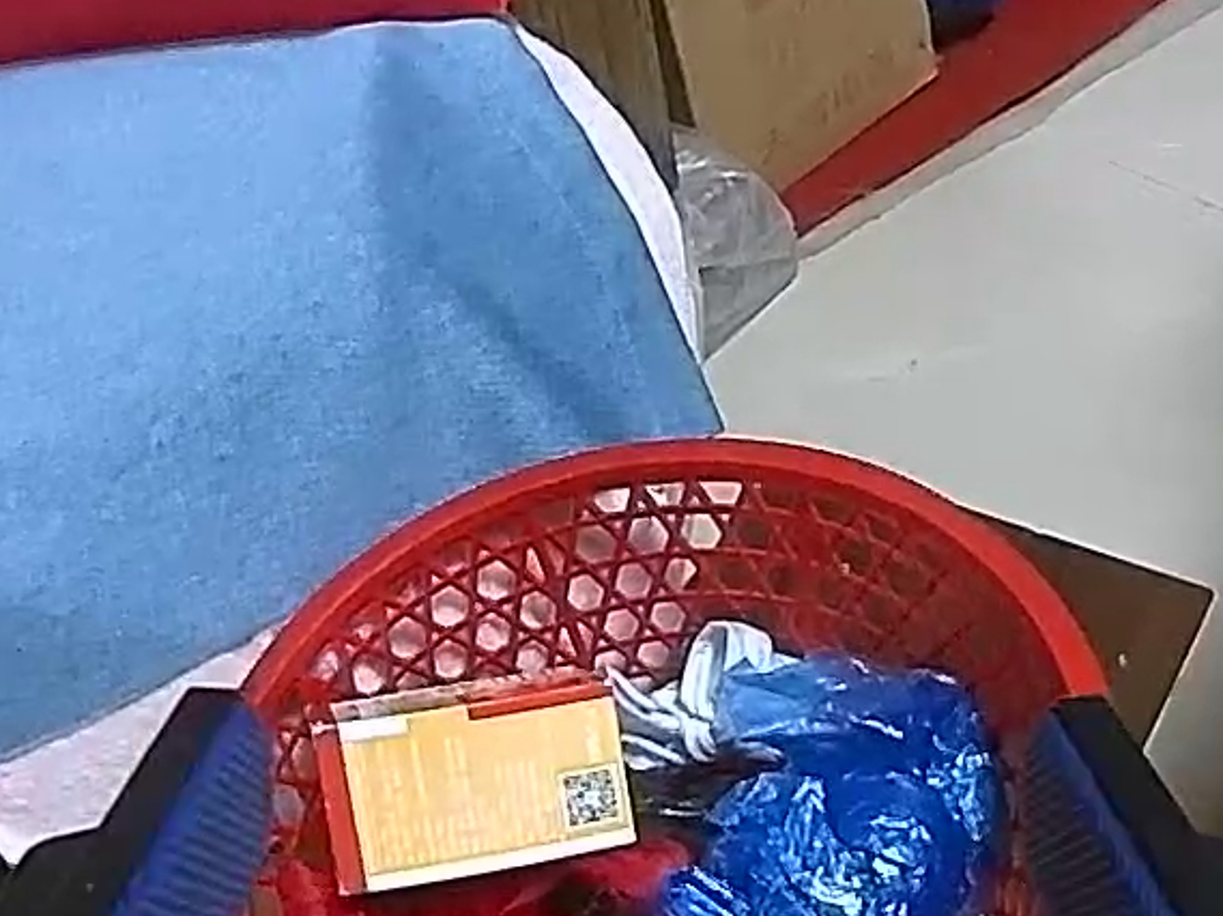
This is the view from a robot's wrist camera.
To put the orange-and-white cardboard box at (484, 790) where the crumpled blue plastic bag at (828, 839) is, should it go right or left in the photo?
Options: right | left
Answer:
right
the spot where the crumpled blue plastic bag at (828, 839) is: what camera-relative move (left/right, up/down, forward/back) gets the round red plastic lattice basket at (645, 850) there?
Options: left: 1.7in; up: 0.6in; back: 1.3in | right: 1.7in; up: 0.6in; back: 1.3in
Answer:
right: 1.7in; up: 0.6in; back: 1.3in
